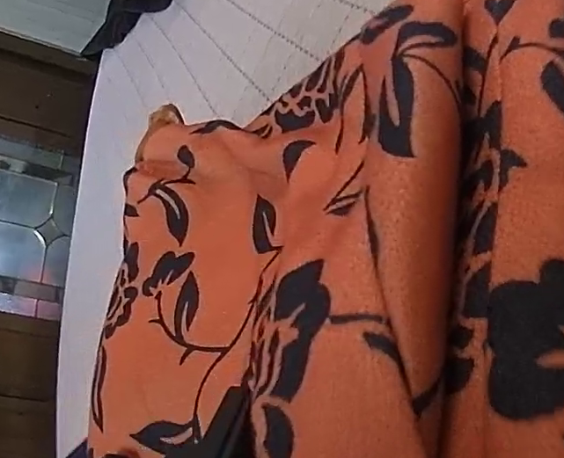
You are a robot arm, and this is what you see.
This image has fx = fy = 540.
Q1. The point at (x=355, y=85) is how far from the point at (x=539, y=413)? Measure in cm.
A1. 9.8 cm

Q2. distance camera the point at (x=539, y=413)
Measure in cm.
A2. 6.7 cm

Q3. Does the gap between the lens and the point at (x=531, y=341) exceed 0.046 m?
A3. Yes

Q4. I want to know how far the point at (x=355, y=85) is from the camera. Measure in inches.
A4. 5.4 in

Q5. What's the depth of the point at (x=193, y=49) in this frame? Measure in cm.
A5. 43.0 cm

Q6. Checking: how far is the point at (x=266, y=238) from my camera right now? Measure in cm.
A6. 19.0 cm

